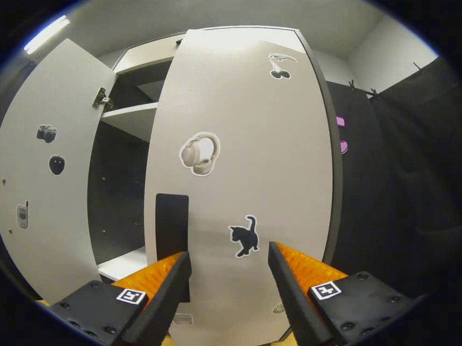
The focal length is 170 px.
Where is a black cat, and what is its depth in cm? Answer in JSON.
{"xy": [245, 236], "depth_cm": 21.2}
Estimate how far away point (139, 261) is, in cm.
44.8
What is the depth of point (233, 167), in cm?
22.3
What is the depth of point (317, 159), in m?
0.225
